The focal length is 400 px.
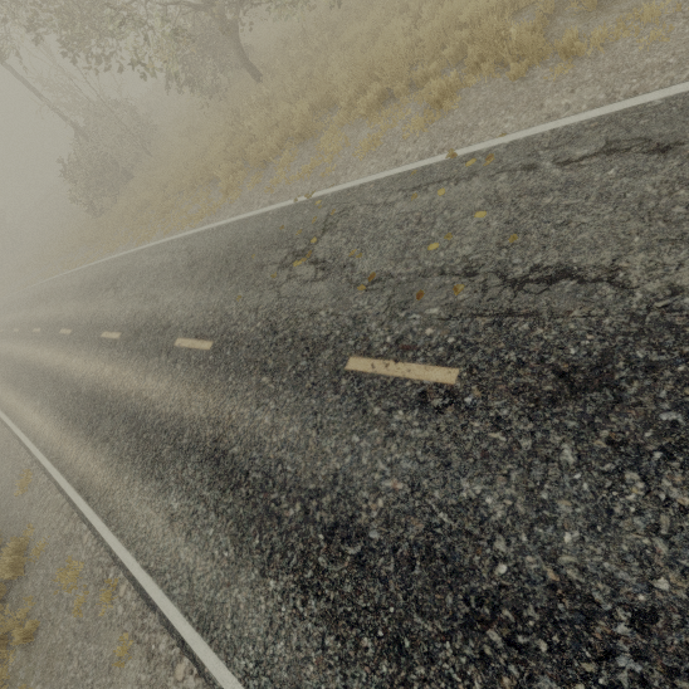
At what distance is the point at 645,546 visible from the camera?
2.58m

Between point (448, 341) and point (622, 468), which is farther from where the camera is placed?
point (448, 341)

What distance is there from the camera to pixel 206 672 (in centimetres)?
420

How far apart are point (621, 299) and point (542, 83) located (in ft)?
14.0

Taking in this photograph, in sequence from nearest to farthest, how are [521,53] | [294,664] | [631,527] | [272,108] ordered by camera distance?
[631,527]
[294,664]
[521,53]
[272,108]

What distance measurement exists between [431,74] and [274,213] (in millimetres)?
4062

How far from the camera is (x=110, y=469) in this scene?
7615mm

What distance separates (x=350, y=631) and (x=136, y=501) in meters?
4.68

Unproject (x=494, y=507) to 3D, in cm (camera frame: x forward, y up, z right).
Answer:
(323, -133, 123)

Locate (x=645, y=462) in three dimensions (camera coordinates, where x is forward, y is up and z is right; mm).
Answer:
(2807, -830, 2114)

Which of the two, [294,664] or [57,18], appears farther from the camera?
[57,18]

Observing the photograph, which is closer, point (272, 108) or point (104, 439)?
point (104, 439)

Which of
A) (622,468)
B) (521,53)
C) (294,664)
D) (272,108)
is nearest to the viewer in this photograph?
(622,468)

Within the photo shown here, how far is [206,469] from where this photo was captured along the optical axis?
227 inches

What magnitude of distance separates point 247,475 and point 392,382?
2.34m

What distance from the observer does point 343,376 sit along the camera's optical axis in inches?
197

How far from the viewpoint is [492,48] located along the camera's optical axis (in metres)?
6.83

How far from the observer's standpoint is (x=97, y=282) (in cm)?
1577

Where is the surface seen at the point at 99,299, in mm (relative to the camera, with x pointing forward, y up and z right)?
(14075, 1535, -8546)

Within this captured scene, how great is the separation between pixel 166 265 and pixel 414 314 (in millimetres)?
9184

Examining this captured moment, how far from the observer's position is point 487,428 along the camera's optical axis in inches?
142

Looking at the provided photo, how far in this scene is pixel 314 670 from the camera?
3469mm
